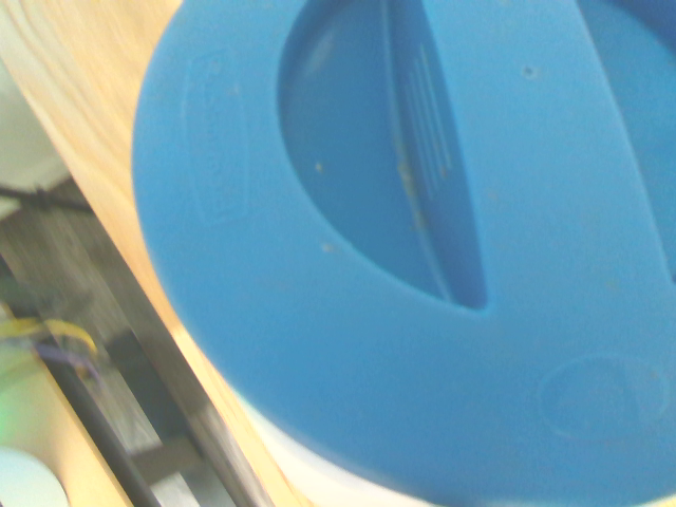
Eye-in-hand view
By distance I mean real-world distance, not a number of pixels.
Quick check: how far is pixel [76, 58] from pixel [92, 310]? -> In the real scene, pixel [76, 58] and pixel [92, 310] are separated by 0.91 m, point to point.
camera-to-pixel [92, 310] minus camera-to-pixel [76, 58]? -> Pixel [92, 310] sits deeper in the scene than pixel [76, 58], by 0.82 m.
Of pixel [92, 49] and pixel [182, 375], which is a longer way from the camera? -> Comparing pixel [182, 375] and pixel [92, 49], the more distant object is pixel [182, 375].
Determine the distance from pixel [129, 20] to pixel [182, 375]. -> The vector from pixel [129, 20] to pixel [182, 375] has a length of 0.90 m.
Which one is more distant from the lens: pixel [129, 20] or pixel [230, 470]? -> Of pixel [129, 20] and pixel [230, 470], the one with the larger depth is pixel [230, 470].
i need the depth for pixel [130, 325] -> From the lens, pixel [130, 325] is about 1.33 m away.
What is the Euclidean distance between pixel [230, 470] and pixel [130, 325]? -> The distance from pixel [230, 470] to pixel [130, 325] is 0.36 m.
